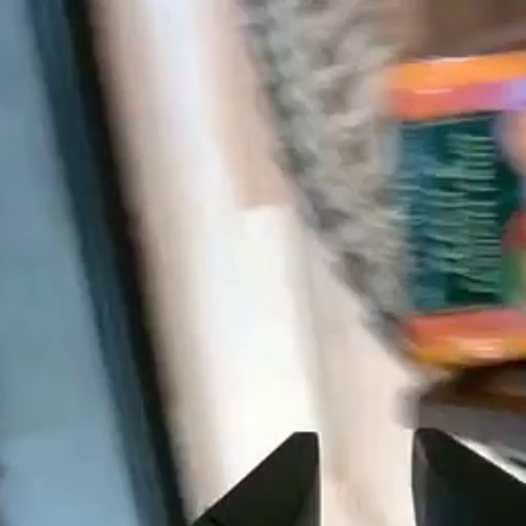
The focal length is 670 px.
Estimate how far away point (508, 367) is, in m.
0.155
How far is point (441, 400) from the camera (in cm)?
15.2
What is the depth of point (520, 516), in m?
0.073
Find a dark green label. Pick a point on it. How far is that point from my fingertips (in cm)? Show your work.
Where the fingertips would meet: at (370, 463), depth ≈ 11.0 cm
Dark green label: at (461, 185), depth ≈ 14.7 cm
Ahead = object depth − fingertip depth = 14.7 − 11.0 = 3.7 cm
Right of the fingertips ≈ 2.4 cm
Down from the fingertips ≈ -5.5 cm
Distance = √(ahead² + right² + down²) = √(3.7² + 2.4² + (-5.5)²) = 7.0 cm
